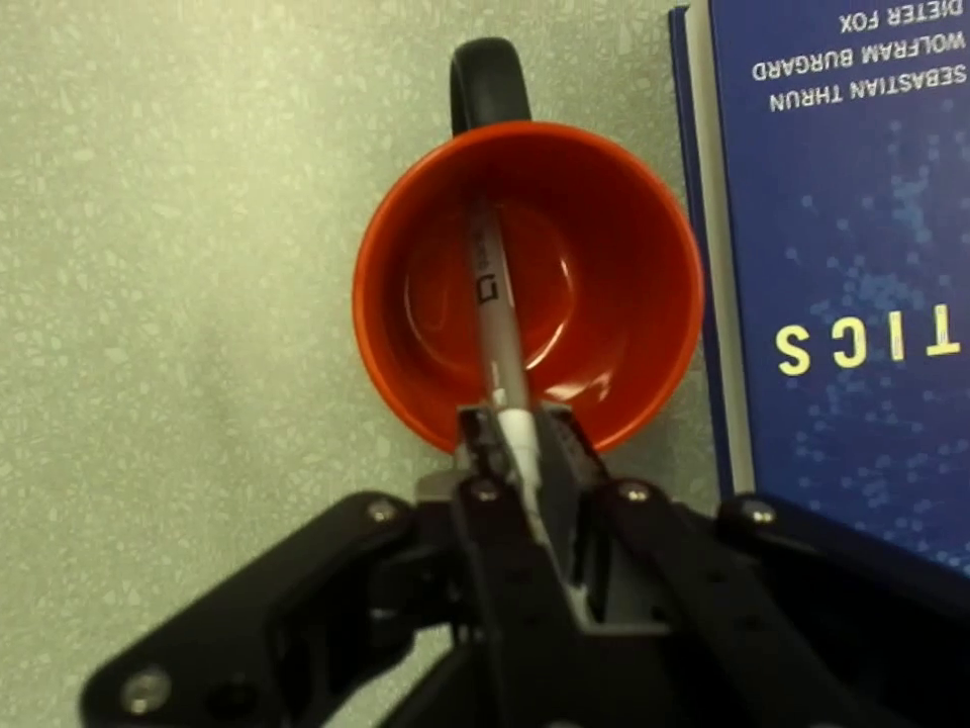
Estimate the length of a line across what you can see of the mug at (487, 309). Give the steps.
Actual size ≈ 8.5 cm
Edge pixels: (394, 413), (628, 153)
Size in pixels = √((628 − 394)² + (413 − 153)²) = 350 px
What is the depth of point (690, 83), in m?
0.248
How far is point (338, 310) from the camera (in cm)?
27.6
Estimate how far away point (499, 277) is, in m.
0.198
